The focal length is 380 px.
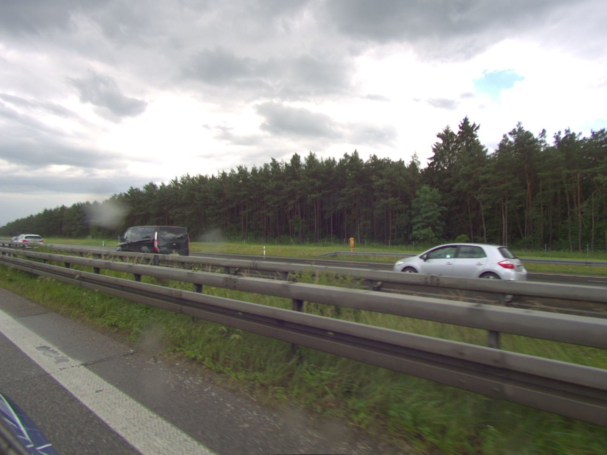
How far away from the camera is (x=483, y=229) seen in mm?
48378

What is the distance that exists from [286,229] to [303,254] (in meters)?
29.5

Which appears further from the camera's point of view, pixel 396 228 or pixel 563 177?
pixel 396 228

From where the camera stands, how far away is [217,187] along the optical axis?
3011 inches

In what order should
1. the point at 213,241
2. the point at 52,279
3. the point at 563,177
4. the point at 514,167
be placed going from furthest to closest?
the point at 514,167
the point at 563,177
the point at 213,241
the point at 52,279

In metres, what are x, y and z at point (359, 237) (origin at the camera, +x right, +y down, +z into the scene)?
(8.49, 1.48, 56.69)

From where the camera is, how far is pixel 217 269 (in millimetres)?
9500

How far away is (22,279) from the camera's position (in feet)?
35.5

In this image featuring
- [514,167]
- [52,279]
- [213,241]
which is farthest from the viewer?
[514,167]

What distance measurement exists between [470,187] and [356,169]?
16157mm

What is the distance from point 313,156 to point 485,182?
27.1 m

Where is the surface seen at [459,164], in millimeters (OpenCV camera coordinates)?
(21626, -8500, 51789)

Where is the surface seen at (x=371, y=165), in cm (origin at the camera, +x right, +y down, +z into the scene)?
(1127, -1003, 6268)

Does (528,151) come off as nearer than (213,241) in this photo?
No

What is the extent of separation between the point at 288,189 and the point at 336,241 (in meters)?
11.5

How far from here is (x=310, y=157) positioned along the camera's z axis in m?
62.5

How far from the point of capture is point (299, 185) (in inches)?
2340

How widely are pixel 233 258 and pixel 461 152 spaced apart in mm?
54517

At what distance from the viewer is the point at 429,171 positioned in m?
61.3

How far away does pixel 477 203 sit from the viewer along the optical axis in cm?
4784

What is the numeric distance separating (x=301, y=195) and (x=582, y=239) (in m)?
36.7

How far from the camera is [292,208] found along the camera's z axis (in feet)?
234

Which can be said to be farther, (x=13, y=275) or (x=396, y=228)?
(x=396, y=228)
